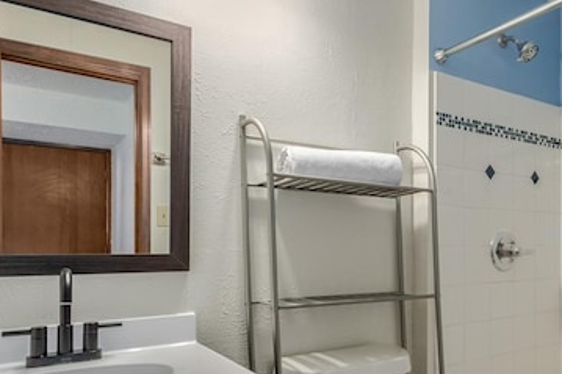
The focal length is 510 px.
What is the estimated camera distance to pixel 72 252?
1438mm

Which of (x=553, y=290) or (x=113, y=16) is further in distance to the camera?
(x=553, y=290)

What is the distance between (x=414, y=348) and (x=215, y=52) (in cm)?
128

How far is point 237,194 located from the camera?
5.39ft

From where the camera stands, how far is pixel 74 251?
1.44 m

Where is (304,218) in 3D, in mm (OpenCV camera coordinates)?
(85, 110, 1748)

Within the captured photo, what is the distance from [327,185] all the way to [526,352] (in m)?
1.27

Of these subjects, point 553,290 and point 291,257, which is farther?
point 553,290

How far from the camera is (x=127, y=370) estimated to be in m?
1.32

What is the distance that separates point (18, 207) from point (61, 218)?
100 millimetres

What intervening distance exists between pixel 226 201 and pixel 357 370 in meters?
0.66

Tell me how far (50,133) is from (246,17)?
0.69m

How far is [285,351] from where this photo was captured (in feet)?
5.43

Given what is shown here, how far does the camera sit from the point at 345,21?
1903 millimetres

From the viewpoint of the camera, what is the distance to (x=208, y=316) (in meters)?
1.56

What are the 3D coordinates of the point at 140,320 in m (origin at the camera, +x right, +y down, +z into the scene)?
(-0.38, 0.37, 1.46)

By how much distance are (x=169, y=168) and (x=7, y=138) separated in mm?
396

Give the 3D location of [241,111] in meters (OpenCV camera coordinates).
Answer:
(-0.12, -0.23, 1.68)

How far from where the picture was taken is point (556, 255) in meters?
2.24

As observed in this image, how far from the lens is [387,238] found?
1.91 meters

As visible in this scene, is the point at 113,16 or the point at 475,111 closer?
the point at 113,16
